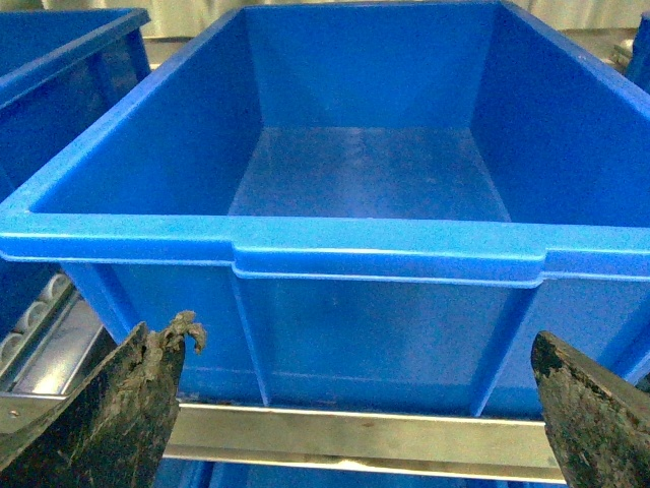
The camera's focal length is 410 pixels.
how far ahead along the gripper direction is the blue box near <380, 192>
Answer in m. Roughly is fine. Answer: 0.38 metres
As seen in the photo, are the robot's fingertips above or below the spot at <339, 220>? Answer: Below
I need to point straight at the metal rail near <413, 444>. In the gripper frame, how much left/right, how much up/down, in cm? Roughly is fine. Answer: Right by 5 centimetres; down by 18 centimetres
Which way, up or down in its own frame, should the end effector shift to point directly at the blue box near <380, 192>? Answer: Down
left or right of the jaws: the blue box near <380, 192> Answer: Right
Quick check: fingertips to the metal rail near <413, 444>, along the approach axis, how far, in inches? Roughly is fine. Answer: 4 inches
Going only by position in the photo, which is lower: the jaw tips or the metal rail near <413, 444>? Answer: The metal rail near <413, 444>
